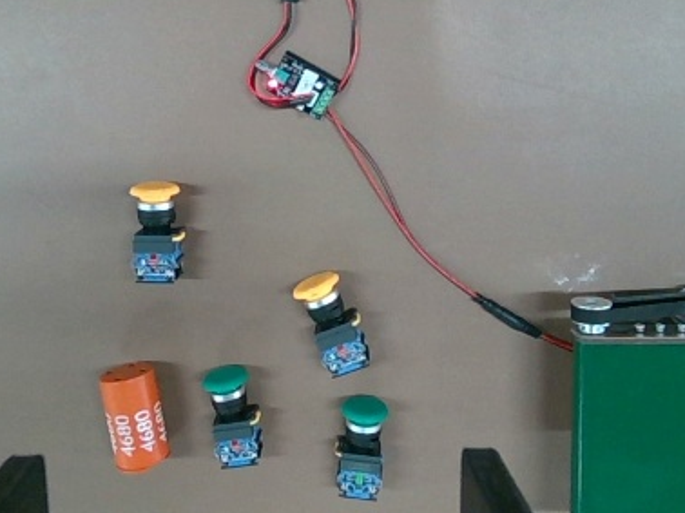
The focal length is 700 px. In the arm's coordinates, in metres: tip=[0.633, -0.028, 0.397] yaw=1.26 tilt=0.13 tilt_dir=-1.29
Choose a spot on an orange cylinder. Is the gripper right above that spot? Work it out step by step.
Orange cylinder: pixel (129, 392)
Going straight down, the gripper lands at: (345, 198)
Gap right in the image ≈ -0.173 m
Gap up in the image ≈ -0.152 m
Image right, in the arm's axes = (cos(yaw), sin(yaw)) = (cos(1.26), sin(1.26)) = (0.306, 0.952)
Image up, in the arm's axes = (-sin(yaw), cos(yaw)) = (-0.952, 0.306)
Move = gap right * image right + gap up * image up = -0.173 * (0.306, 0.952) + (-0.152) * (-0.952, 0.306) = (0.092, -0.211) m
Target = tip + move = (0.633, -0.028) + (0.092, -0.211) = (0.725, -0.239) m
Length of the move = sqrt(0.092^2 + (-0.211)^2) = 0.230 m
Lined up (within 0.02 m)? 0.230 >= 0.02, so no
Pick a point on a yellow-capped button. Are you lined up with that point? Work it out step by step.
Yellow-capped button: pixel (319, 285)
Going straight down, the gripper lands at: (345, 198)
Gap right in the image ≈ -0.019 m
Gap up in the image ≈ -0.065 m
Image right, in the arm's axes = (cos(yaw), sin(yaw)) = (cos(1.26), sin(1.26)) = (0.306, 0.952)
Image up, in the arm's axes = (-sin(yaw), cos(yaw)) = (-0.952, 0.306)
Move = gap right * image right + gap up * image up = -0.019 * (0.306, 0.952) + (-0.065) * (-0.952, 0.306) = (0.056, -0.038) m
Target = tip + move = (0.633, -0.028) + (0.056, -0.038) = (0.689, -0.066) m
Length of the move = sqrt(0.056^2 + (-0.038)^2) = 0.068 m
Lined up (within 0.02 m)? 0.068 >= 0.02, so no
